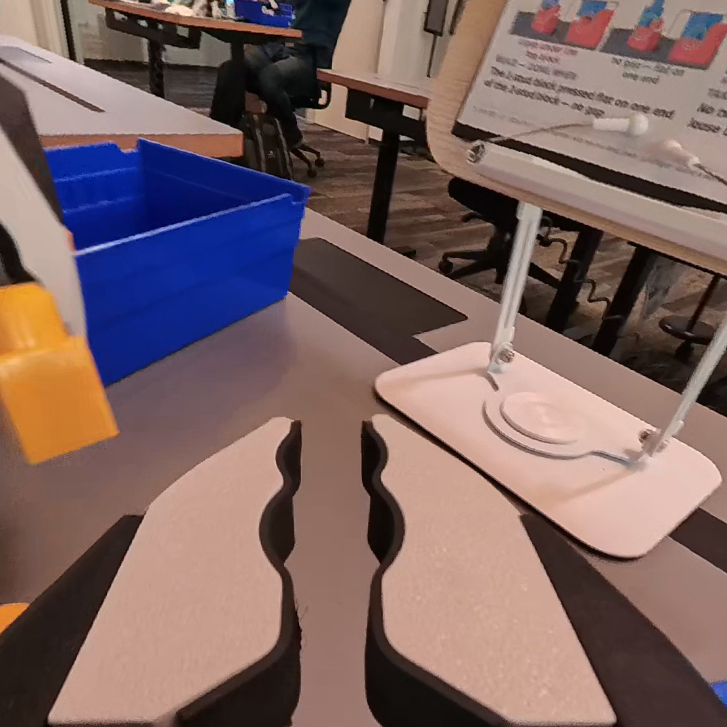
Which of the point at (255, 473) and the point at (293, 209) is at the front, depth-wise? The point at (255, 473)
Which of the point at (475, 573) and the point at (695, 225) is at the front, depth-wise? The point at (475, 573)
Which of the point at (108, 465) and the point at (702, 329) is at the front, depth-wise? The point at (108, 465)
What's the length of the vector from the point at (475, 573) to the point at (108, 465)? 11.5 inches
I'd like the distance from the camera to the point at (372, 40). 212.8 inches
